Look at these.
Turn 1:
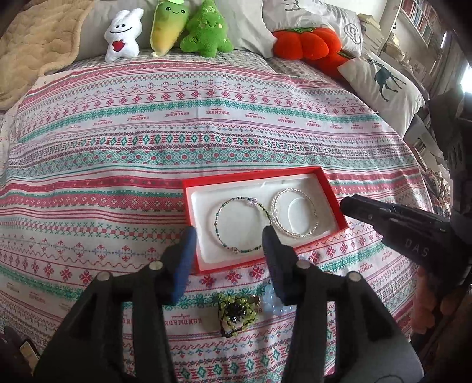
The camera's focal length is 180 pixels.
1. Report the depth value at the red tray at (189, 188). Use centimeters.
roughly 18.5 cm
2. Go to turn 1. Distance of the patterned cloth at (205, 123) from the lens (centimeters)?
roughly 27.9 cm
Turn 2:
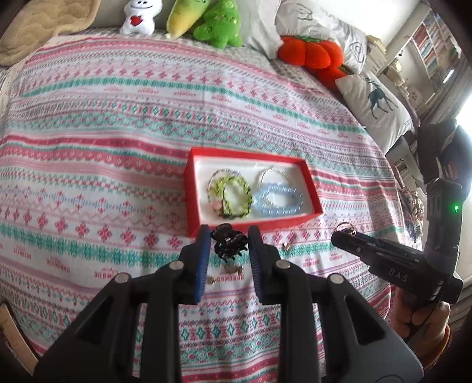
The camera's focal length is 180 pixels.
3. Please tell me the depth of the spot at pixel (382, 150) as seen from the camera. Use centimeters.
roughly 56.3 cm
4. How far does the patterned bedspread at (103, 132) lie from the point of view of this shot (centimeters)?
roughly 20.6 cm
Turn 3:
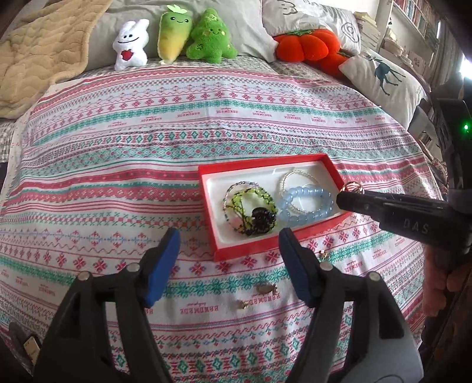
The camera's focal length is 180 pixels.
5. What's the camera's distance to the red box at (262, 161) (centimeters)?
roughly 20.9 cm
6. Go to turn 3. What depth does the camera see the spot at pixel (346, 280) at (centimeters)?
roughly 6.4 cm
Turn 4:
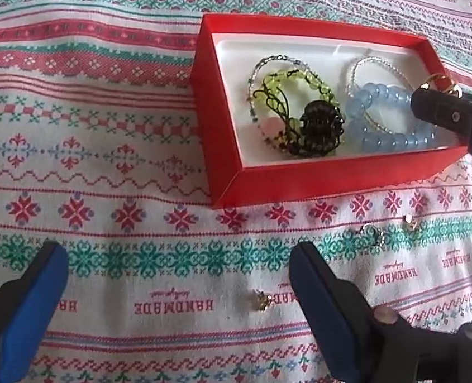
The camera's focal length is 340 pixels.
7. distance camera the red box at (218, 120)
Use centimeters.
roughly 16.3 cm
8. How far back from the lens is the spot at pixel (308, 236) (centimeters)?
roughly 19.8 cm
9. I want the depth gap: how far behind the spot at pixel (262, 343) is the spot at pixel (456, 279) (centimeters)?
roughly 4.7 cm
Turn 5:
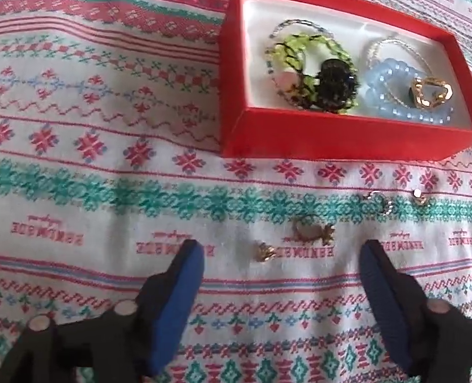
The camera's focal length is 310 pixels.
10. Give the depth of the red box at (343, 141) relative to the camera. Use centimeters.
roughly 16.0 cm
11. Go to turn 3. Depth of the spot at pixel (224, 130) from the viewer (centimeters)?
roughly 28.3 cm
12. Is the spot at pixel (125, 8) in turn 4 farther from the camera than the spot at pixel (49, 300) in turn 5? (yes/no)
yes
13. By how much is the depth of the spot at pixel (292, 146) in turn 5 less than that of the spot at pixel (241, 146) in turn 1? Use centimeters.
10.5 cm
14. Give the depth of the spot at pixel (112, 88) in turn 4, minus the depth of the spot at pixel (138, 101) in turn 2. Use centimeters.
-5.1 cm
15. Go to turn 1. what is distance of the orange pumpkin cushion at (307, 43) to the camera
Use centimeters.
roughly 49.9 cm
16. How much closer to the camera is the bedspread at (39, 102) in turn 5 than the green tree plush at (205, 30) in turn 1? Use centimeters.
23.2 cm
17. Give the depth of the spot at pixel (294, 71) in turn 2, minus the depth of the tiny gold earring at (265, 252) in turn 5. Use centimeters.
43.1 cm
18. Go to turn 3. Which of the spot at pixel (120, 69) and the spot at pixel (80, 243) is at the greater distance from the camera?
the spot at pixel (120, 69)
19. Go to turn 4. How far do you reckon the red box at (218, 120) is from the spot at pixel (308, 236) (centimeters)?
roughly 8.6 cm
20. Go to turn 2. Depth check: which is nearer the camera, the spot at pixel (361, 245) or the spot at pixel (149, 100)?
the spot at pixel (361, 245)
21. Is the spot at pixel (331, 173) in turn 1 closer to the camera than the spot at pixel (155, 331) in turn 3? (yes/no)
no
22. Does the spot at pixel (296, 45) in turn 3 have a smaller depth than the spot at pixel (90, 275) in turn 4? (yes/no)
no
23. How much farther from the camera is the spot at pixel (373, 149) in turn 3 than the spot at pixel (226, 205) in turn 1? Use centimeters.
15.1 cm
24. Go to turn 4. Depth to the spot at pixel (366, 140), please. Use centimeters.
roughly 18.5 cm
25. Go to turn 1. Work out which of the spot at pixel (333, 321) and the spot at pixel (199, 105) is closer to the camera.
the spot at pixel (333, 321)
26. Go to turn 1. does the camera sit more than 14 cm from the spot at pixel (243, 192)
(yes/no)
yes
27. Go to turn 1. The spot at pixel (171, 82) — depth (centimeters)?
roughly 30.5 cm
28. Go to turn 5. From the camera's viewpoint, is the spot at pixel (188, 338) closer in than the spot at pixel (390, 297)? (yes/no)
no
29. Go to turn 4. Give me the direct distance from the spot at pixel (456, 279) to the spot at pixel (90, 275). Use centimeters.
roughly 25.0 cm
